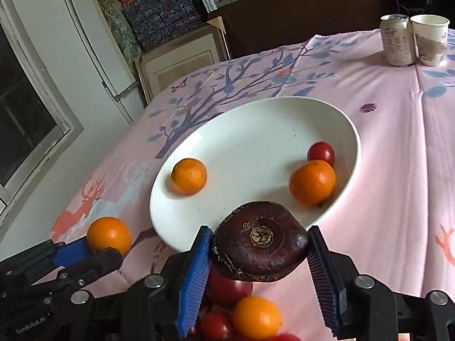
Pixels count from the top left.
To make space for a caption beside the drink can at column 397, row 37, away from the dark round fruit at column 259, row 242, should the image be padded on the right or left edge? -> Right.
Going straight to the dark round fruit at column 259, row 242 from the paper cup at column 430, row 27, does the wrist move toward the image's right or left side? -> Left.
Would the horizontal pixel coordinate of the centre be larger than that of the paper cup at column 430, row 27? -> No.
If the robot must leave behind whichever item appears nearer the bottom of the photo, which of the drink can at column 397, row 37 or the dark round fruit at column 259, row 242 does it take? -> The drink can.
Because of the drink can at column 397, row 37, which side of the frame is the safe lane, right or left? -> Left.
